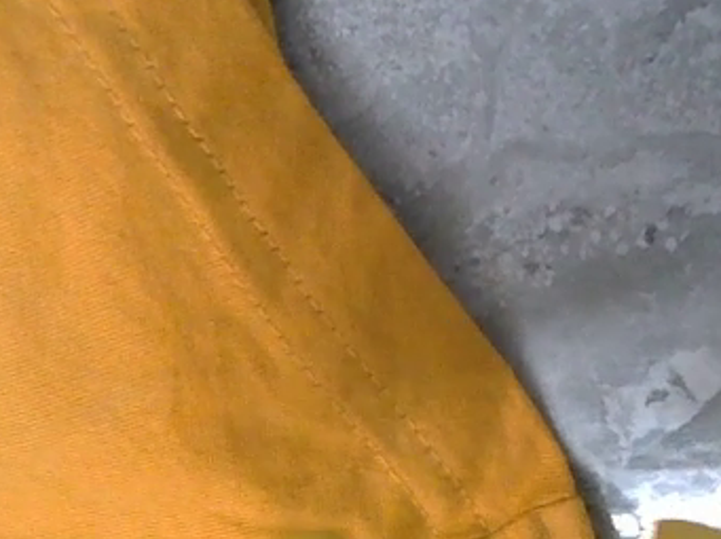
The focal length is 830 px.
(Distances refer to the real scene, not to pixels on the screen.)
The Euclidean distance from point (709, 339) to point (223, 83) measures seven centimetres.
From the camera, point (134, 487) is more distant than point (525, 58) by four centimetres.
The straight-line distance between point (134, 487) and point (172, 125) is six centimetres.
The camera is separated from point (614, 316) by eleven centimetres.
The photo places point (223, 83) at a depth of twelve centimetres.
